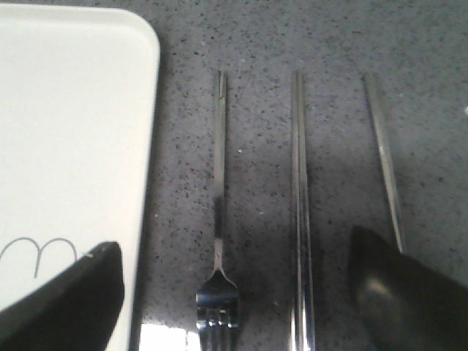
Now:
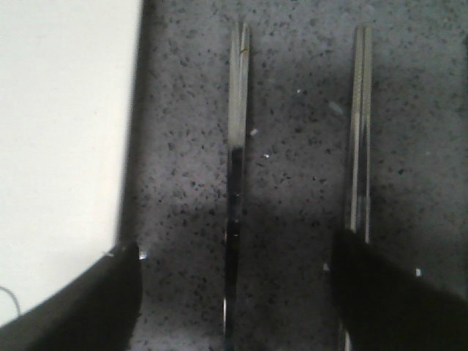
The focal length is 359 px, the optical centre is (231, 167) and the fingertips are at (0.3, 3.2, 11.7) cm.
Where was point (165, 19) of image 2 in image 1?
[173, 80]
